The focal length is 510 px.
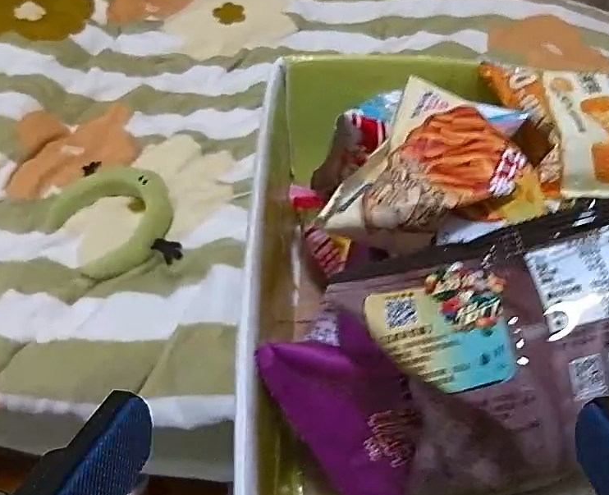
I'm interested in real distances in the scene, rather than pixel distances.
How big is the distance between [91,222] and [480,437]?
636 mm

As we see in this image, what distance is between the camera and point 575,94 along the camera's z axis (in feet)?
0.957

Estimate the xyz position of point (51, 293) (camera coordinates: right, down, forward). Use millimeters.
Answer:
(-330, 57, 598)

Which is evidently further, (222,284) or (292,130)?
(222,284)

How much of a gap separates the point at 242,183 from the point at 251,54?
0.375 metres

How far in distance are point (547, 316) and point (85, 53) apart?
1.048 metres

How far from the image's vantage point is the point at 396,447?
21.1 centimetres

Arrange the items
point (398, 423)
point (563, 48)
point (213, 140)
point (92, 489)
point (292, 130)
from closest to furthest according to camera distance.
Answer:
point (92, 489) → point (398, 423) → point (292, 130) → point (213, 140) → point (563, 48)

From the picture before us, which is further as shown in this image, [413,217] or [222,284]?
[222,284]

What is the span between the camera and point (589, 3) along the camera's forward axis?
113.6cm

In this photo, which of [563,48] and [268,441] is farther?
[563,48]

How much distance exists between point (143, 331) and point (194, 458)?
18.2 cm

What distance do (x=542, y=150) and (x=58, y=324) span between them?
1.805 ft

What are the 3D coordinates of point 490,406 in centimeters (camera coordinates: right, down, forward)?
(6.3, 5.5, 16.0)

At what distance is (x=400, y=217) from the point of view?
0.709ft

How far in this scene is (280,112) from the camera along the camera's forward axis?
32.1 cm

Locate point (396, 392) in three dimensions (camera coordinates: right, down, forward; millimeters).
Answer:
(38, 61, 204)

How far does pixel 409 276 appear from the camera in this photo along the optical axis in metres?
0.180

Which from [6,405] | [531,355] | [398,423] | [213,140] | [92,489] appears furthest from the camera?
[213,140]

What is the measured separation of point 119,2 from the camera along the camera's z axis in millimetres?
1082

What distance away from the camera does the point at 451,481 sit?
7.18 inches

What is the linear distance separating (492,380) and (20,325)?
0.587 metres

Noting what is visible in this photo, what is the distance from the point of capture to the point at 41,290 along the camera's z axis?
0.600m
